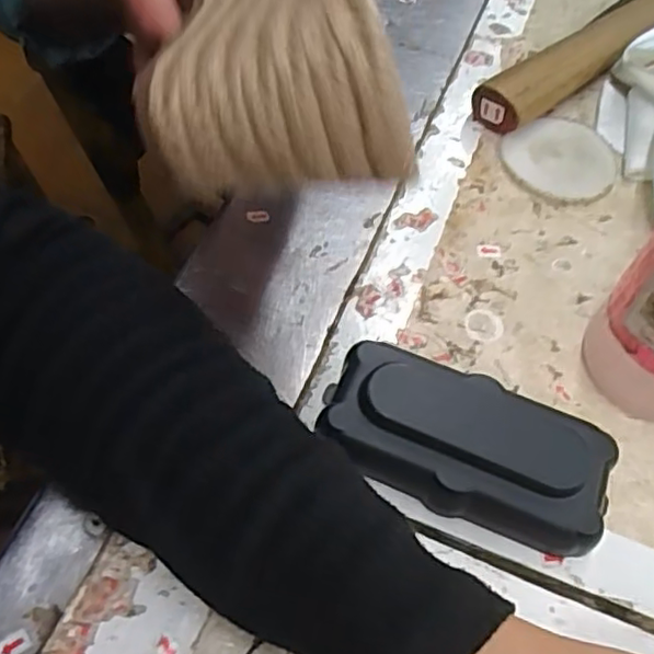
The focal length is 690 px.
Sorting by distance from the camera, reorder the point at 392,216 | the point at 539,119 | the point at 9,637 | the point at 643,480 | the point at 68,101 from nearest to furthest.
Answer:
the point at 9,637, the point at 643,480, the point at 392,216, the point at 539,119, the point at 68,101

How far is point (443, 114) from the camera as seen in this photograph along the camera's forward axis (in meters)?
0.370

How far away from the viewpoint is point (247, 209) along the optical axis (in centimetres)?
34.2

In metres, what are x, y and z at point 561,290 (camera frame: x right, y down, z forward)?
(0.107, -0.017, 0.318)

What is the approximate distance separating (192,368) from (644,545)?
0.589 ft

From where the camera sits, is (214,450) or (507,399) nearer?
(214,450)

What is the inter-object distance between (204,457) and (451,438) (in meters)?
0.095

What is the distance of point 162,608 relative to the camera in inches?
9.19

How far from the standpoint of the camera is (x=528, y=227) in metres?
0.334

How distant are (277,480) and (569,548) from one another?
0.123 meters

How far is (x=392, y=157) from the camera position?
6.41 inches

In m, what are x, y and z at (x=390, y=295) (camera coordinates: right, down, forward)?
(0.028, -0.015, 0.310)

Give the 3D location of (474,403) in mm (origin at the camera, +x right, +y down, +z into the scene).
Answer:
(56, 29, 262)

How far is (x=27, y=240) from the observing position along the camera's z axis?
238 millimetres

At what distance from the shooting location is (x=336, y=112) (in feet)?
0.504

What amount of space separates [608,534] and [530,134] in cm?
20.6

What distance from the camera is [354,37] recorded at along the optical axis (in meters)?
0.147

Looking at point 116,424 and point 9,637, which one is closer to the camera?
point 116,424

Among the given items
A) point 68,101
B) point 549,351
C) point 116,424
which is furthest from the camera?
point 68,101

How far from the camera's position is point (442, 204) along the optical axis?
1.099ft

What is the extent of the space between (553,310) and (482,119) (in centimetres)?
11.6

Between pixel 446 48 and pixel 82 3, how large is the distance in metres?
0.219

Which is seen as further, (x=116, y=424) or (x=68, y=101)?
(x=68, y=101)
